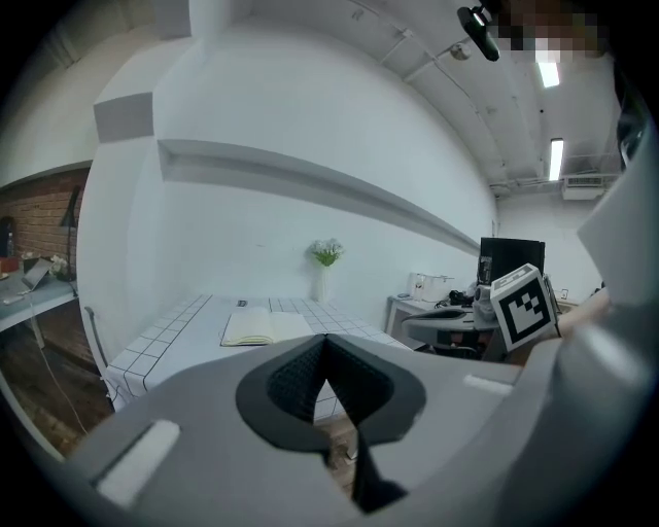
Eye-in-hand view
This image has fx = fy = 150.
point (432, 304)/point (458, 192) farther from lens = point (458, 192)
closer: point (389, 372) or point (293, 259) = point (389, 372)
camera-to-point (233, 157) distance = 62.7 cm
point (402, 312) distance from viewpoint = 116.7 cm
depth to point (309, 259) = 87.7 cm
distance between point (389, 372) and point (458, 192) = 221.1 cm
